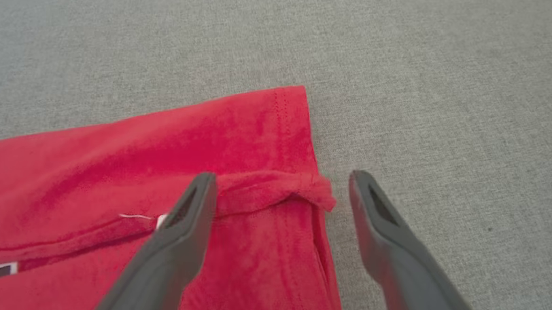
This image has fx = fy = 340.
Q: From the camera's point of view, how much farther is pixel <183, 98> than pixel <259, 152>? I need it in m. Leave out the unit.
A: 0.039
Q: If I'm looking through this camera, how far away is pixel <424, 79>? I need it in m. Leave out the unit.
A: 0.211
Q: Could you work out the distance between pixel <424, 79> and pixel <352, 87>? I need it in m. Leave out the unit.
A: 0.048
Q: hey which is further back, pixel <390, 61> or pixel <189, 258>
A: pixel <390, 61>
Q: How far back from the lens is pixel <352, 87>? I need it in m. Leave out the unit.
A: 0.210
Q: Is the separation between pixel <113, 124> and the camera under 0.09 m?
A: No
